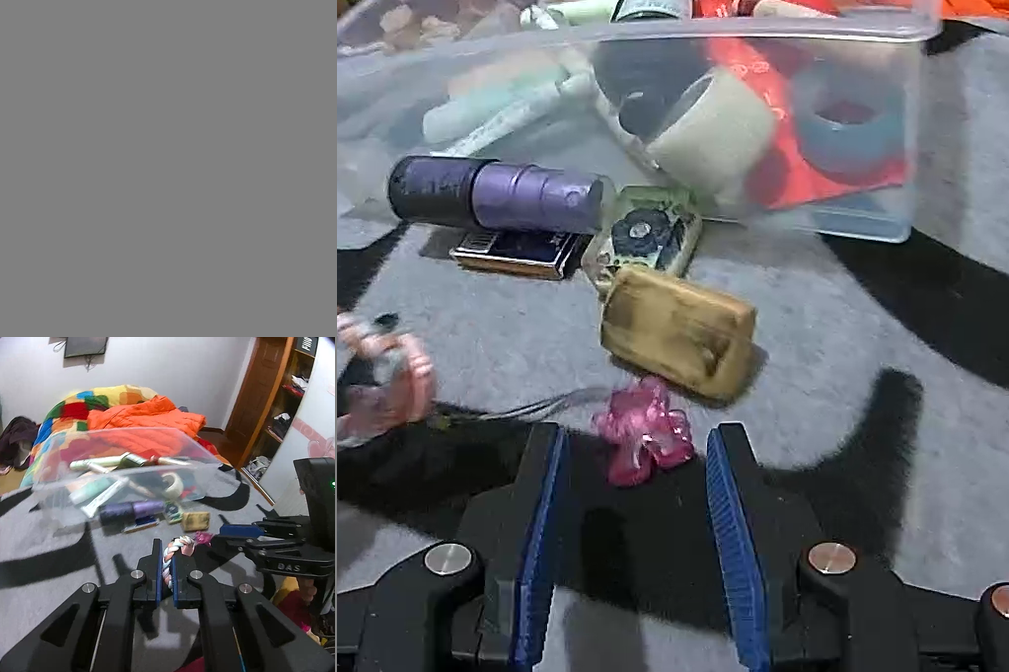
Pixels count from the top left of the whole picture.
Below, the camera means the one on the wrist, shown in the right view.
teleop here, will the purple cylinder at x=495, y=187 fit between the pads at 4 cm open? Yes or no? yes
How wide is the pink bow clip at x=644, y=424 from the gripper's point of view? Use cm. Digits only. 2.0
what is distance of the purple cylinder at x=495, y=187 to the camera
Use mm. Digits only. 195
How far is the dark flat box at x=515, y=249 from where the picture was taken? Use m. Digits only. 0.207
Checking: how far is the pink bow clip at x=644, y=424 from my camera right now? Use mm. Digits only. 150
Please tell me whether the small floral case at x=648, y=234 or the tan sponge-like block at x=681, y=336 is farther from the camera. small floral case
